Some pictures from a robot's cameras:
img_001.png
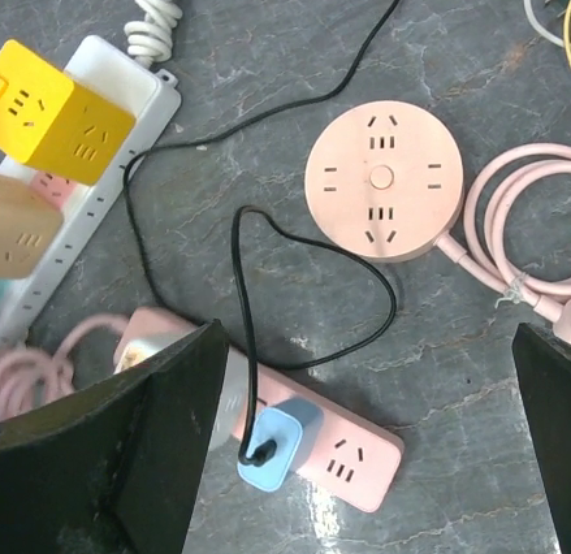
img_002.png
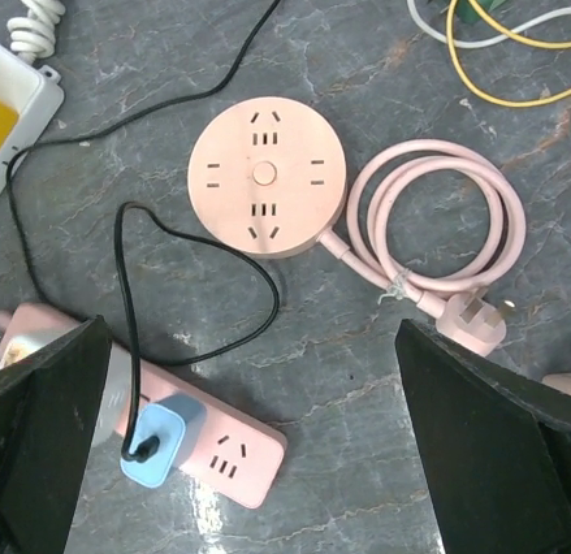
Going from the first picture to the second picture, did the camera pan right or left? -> Right.
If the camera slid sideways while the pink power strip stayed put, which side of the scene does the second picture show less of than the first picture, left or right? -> Left.
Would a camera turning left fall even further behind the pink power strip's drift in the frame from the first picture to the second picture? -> No.
